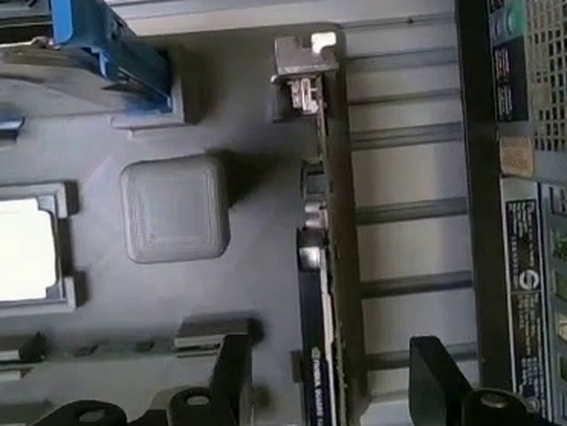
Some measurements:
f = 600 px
What's the depth of the narrow memory stick near (104, 345) in this frame? Roughly 311 millimeters
How far is it from the spot at pixel (554, 41) over to the gpu near (329, 252)? Roughly 119 millimeters
What's nearer the camera in this picture, the gpu near (329, 252) or the spot at pixel (340, 29)? The gpu near (329, 252)
How far away from the viewer does the spot at pixel (477, 71) sit? Roughly 291 millimeters
Let me know the depth of the spot at pixel (326, 104). Roughly 244 millimeters
For the spot at pixel (494, 284) and the spot at pixel (554, 41), which is farther from the camera? The spot at pixel (494, 284)
